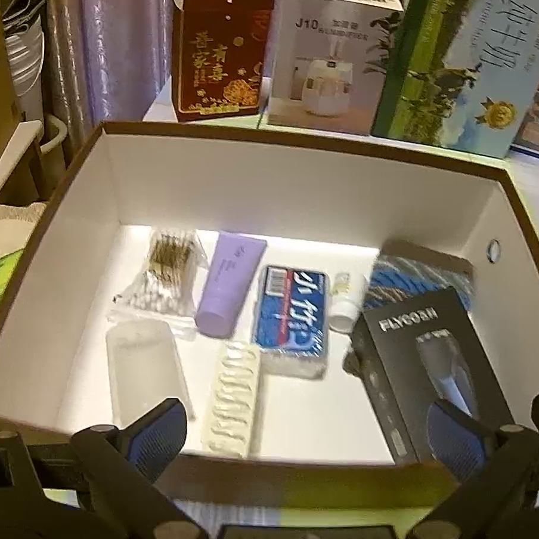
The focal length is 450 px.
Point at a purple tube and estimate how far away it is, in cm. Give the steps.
Pixel: (230, 292)
Opposite edges: (206, 278), (247, 292)
Size in the image = √((247 − 206)² + (292 − 278)²) = 43 px
True size ≈ 3.5 cm
Depth = focal length × true size ÷ size in the image = 450 × 3.5 ÷ 43 = 36.6 cm
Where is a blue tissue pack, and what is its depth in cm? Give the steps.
Pixel: (293, 316)
Opposite edges: (286, 375), (297, 268)
Size in the image = √((297 − 286)² + (375 − 268)²) = 108 px
True size ≈ 8.6 cm
Depth = focal length × true size ÷ size in the image = 450 × 8.6 ÷ 108 = 35.8 cm
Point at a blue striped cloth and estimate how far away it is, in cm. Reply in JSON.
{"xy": [424, 271], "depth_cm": 38.2}
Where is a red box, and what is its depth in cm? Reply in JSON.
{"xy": [224, 56], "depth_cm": 45.5}
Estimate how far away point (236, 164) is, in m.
0.343
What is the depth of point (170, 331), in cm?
33.5
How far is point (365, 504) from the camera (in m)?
0.257
